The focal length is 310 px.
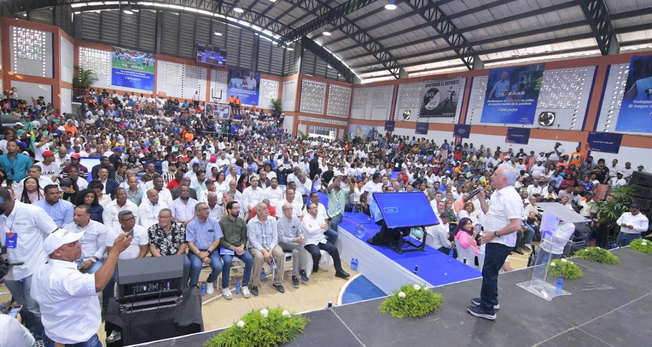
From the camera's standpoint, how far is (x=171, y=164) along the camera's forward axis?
6.80 m

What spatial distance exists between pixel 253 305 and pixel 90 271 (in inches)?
76.1

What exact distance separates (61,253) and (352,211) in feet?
20.4

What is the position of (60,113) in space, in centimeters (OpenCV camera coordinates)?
(-1343, -303, 1588)

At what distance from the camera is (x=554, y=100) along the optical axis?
541 inches

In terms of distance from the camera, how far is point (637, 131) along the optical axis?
11328mm

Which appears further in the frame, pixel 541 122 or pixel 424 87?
pixel 424 87

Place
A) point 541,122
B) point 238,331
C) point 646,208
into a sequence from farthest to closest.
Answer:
point 541,122, point 646,208, point 238,331

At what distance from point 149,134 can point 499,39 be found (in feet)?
56.3

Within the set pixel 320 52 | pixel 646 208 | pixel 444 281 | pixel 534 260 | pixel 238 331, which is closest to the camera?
pixel 238 331

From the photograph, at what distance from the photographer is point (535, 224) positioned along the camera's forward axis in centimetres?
787

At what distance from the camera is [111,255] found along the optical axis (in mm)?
1990

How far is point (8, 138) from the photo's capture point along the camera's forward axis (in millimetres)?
5656

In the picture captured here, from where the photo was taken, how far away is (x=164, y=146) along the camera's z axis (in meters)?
11.9

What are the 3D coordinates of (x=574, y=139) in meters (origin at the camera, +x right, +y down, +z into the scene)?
(10.40, -1.42, 13.13)

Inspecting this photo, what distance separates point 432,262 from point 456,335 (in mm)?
2298

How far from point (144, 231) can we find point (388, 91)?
68.6ft

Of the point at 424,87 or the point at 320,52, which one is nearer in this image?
the point at 424,87

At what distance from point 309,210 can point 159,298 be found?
2763 mm

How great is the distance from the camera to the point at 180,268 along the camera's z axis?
114 inches

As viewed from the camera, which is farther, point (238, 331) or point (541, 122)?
point (541, 122)

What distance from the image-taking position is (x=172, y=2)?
2056 cm

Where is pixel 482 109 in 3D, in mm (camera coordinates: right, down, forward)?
(8245, -3365, 16500)
